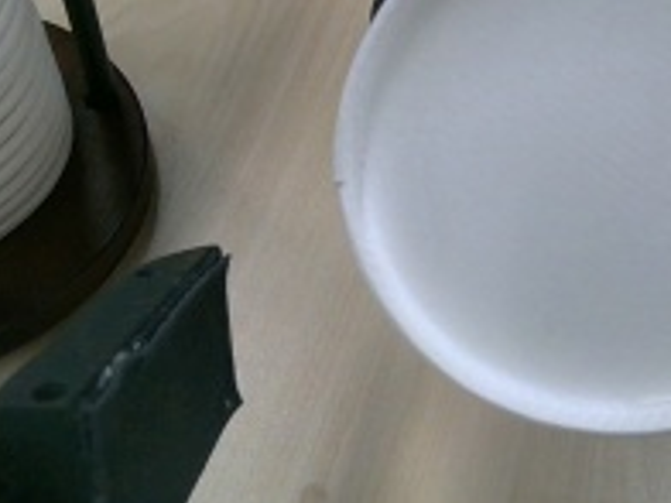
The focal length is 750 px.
I'm trying to tell which is farther from the camera, point (282, 384) or point (566, 388).
Point (282, 384)
How far does point (566, 388) sit from point (90, 405)? I need it in cm. Round it.
Approx. 5 cm
If I'm looking through this camera, how far away is point (501, 347)? I need it in cm. Round it.
Approx. 8 cm
Now find how far point (501, 347) is from point (515, 128). I need it in cm. Round it.
Approx. 2 cm
What's the camera's distance to point (176, 323)? I need it in cm. Round it.
Approx. 8 cm
Depth to point (142, 449), please. I need it in cm. Round it.
Approx. 7 cm
Point (90, 405) is how far from the camera? I need it in cm. Round it.
Approx. 7 cm
